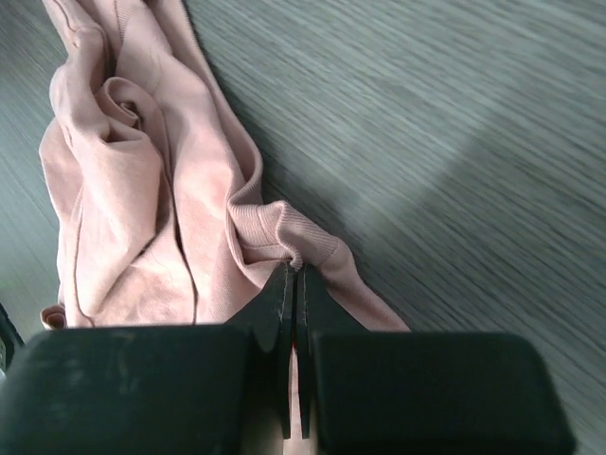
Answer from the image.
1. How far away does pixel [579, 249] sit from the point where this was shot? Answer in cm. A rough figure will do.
10cm.
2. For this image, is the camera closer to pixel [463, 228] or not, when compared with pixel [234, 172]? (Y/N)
Y.
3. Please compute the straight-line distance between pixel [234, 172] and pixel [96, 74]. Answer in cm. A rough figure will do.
9cm.
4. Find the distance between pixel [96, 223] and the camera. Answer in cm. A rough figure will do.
20cm.
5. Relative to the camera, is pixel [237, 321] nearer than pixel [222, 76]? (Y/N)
Y.
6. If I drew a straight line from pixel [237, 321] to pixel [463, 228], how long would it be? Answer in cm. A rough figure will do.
8cm.
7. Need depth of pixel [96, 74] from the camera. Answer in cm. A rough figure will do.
17cm.
